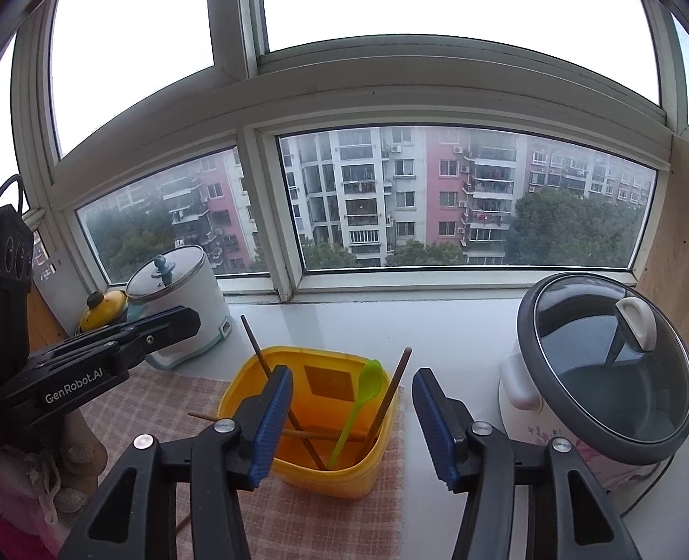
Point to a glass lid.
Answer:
[598, 369]

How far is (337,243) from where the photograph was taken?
556 millimetres

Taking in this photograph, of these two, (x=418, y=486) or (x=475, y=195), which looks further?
(x=475, y=195)

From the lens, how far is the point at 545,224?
1.532 feet

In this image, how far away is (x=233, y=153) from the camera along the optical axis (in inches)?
18.36

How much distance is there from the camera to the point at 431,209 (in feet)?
1.62

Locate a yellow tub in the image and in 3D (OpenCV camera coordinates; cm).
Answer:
(253, 383), at (-8.8, 9.9, 25.5)

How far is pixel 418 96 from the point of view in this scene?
1.071 feet

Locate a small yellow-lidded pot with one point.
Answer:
(102, 306)

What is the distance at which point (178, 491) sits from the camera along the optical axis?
250 millimetres

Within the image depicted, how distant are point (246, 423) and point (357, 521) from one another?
0.847 ft

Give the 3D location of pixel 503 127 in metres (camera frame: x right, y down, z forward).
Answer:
(0.262, -0.259, 0.376)

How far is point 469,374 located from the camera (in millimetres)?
370

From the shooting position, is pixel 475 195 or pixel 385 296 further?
pixel 385 296

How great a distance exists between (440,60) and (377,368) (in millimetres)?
393

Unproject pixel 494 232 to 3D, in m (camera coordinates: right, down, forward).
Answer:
(0.291, -0.095, 0.499)

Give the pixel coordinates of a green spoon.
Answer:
(368,384)

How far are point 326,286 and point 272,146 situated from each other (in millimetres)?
283

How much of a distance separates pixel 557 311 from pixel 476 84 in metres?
0.32

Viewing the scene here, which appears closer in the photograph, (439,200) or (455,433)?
(455,433)

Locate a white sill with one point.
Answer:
[440, 326]

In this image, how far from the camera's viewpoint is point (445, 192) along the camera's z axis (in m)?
0.47
